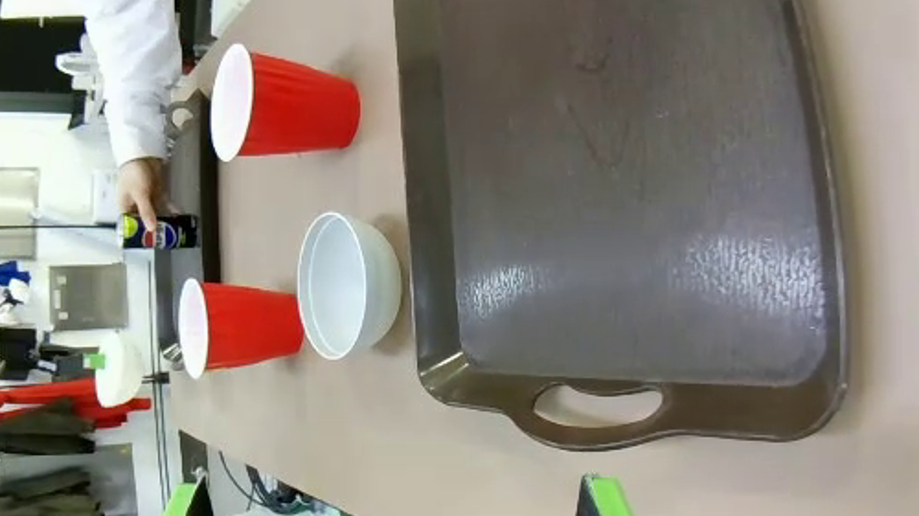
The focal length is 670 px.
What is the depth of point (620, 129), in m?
0.322
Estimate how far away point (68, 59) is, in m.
2.756
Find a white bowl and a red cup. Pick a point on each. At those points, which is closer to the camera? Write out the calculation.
White bowl: pixel (329, 285), depth ~ 55.8 cm
Red cup: pixel (272, 105), depth ~ 49.6 cm
Compare the depths: 49.6 < 55.8
Closer to the camera: red cup
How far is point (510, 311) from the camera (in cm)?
40.4
